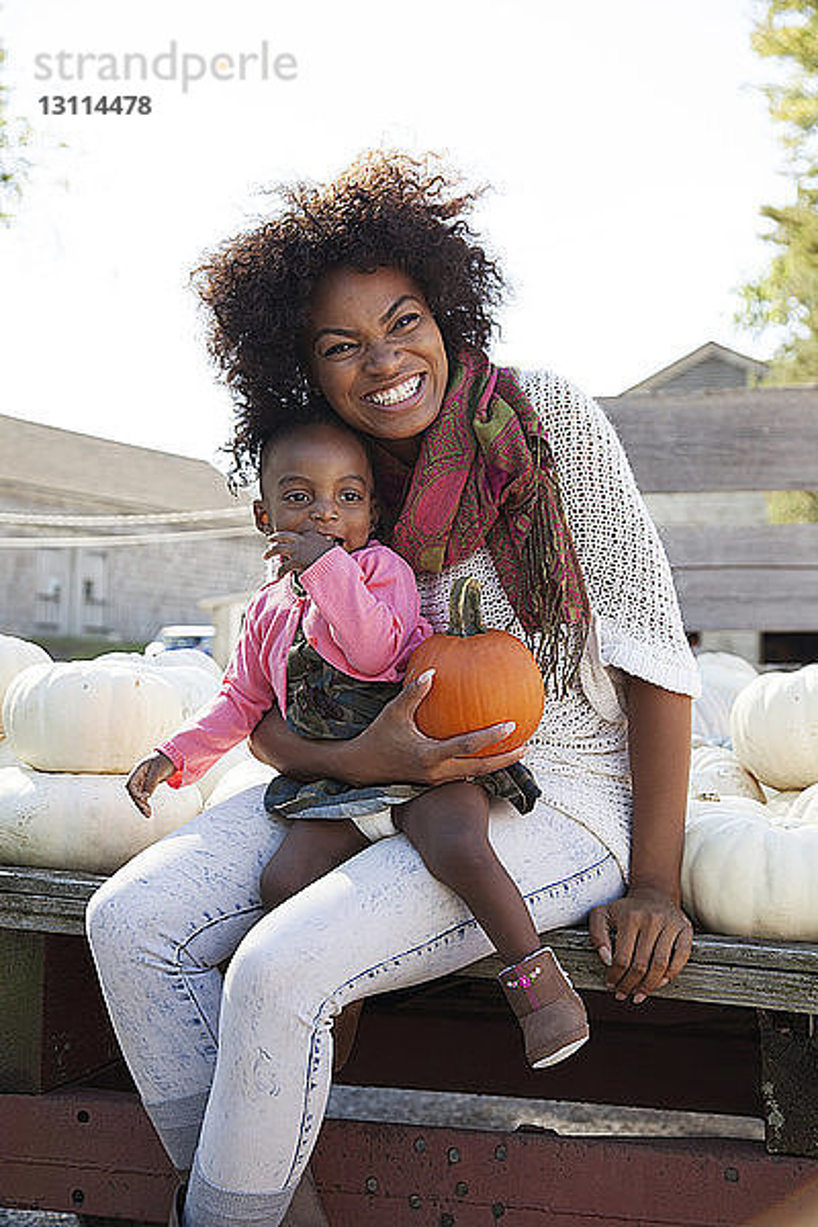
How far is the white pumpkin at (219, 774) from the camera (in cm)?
318.6
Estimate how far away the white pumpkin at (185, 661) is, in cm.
403.1
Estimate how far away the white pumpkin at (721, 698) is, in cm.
443.0
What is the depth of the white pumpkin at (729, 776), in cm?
322.5
